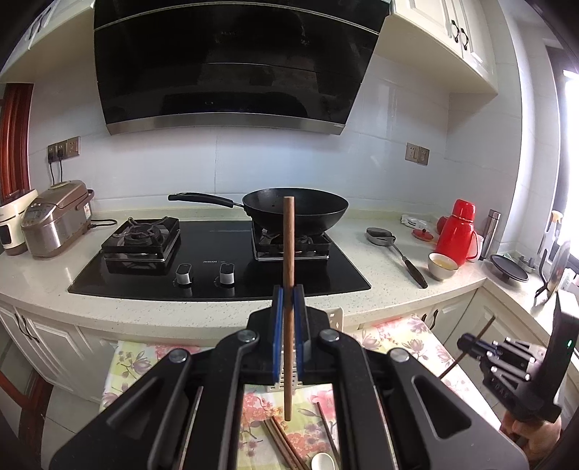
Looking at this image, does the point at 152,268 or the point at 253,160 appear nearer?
the point at 152,268

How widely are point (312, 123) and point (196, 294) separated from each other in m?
0.672

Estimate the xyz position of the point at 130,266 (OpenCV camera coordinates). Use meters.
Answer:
(-0.431, 0.077, 0.495)

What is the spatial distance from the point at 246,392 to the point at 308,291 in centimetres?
26.5

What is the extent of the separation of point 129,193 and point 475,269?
4.790 ft

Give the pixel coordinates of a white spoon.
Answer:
(322, 461)

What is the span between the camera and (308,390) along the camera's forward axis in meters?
0.360

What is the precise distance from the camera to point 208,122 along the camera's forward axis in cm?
66.0

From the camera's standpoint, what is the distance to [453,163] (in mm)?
955

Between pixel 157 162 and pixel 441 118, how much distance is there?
1456mm

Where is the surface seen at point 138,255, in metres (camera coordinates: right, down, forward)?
(-0.412, 0.049, 0.512)

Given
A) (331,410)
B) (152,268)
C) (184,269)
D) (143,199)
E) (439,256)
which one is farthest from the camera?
(143,199)

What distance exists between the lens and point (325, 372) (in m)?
0.063

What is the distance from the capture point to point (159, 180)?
0.781 m

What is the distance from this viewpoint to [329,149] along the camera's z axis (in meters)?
0.886

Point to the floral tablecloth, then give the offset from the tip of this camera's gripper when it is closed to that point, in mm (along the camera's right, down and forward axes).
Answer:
(409, 336), offset (325, 230, 362)

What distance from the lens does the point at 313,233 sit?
1.922ft

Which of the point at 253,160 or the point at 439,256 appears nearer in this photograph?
the point at 439,256

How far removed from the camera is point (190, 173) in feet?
2.635
